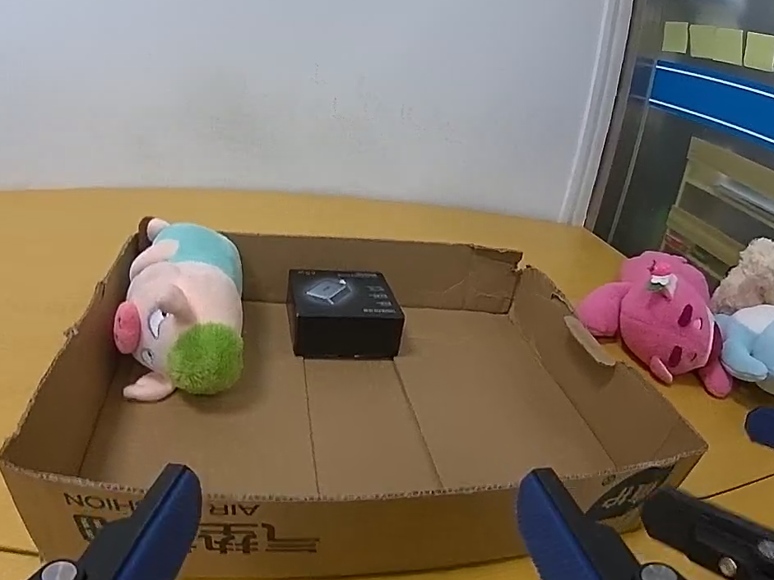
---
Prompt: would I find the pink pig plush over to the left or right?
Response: left

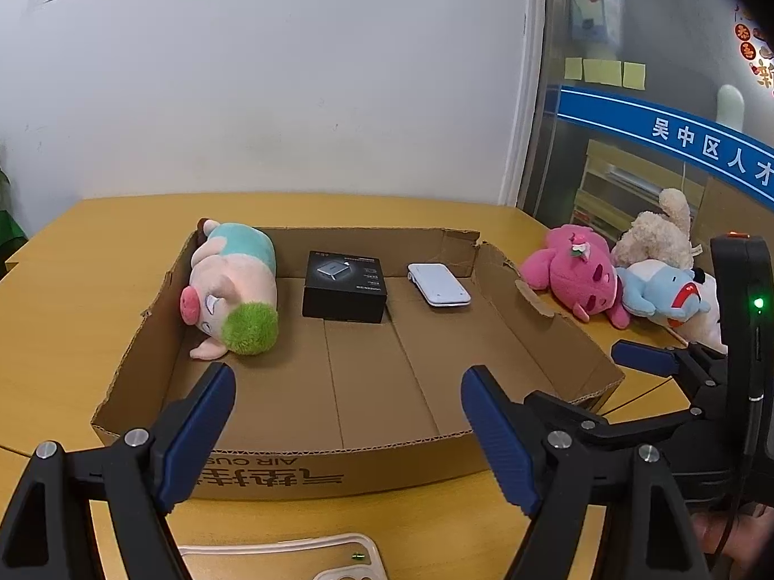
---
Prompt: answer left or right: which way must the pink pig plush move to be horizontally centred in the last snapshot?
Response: left

